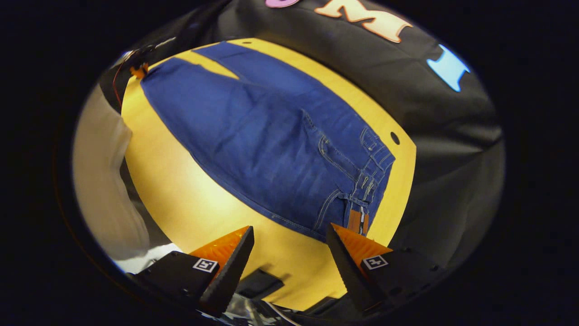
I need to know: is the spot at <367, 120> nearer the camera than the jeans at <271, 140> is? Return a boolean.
false
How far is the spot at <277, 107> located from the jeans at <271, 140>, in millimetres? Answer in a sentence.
That's roughly 101 mm.
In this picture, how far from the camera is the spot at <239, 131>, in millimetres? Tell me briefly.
258 mm.
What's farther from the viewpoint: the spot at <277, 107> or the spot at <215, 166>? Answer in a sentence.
It would be the spot at <277, 107>.
